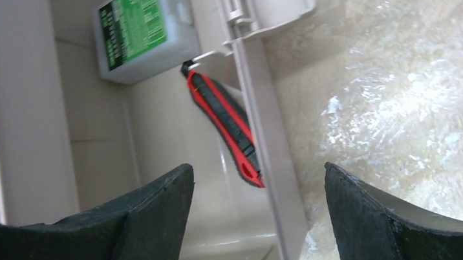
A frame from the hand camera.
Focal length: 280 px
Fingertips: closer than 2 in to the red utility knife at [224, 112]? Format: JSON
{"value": false}
